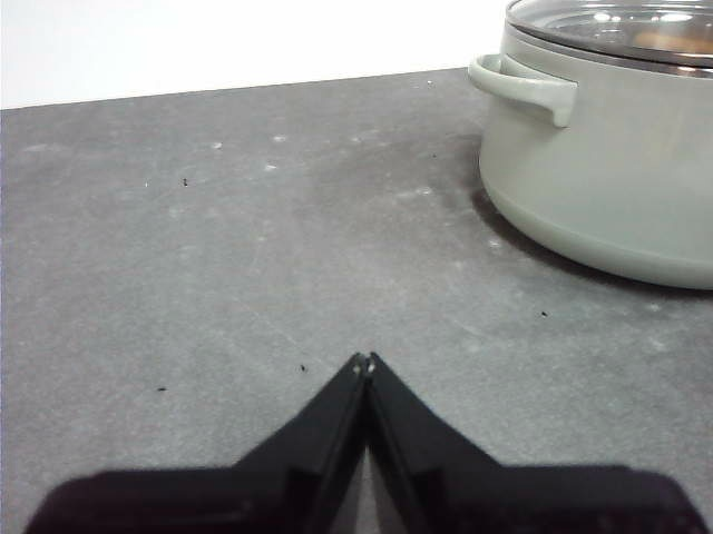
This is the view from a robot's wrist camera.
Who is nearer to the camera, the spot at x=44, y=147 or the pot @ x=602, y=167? The pot @ x=602, y=167.
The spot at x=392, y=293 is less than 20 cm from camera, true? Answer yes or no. No.
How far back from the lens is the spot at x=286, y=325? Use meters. 0.299 m.
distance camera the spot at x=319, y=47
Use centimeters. 69.2 cm.
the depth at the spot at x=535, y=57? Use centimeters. 29.1 cm.
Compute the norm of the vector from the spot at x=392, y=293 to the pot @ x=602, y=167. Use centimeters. 13.9 cm.
